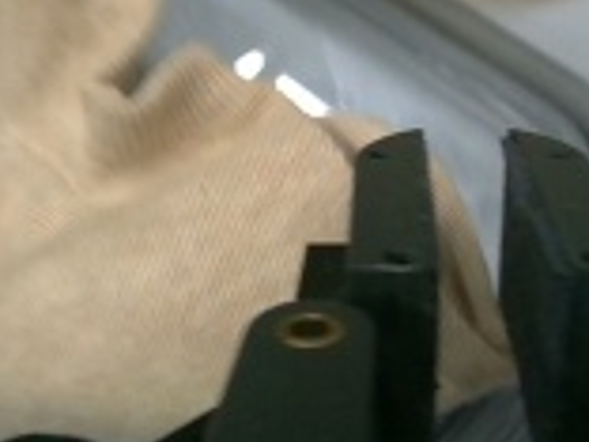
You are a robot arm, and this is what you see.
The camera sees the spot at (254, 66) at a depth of 6.5 inches.
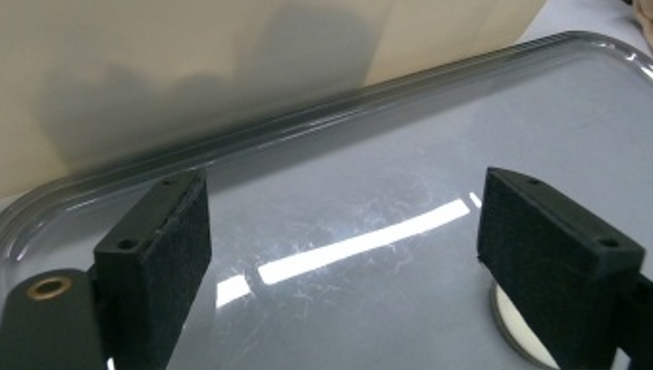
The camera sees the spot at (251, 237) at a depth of 5.3 inches.
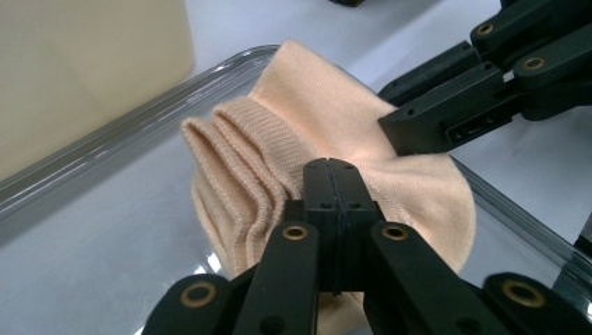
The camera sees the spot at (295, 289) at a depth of 1.7 inches.
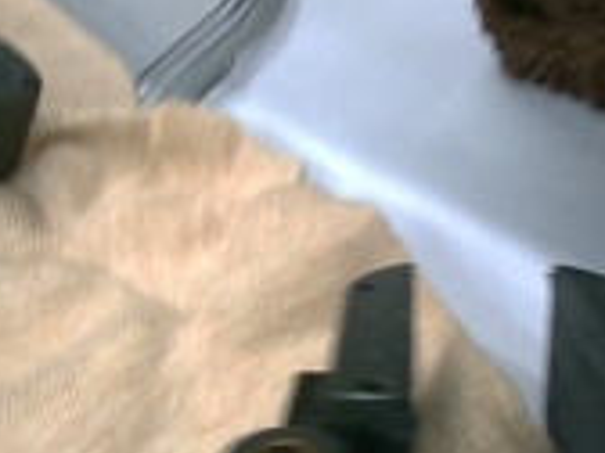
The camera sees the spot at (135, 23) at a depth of 8.3 inches.
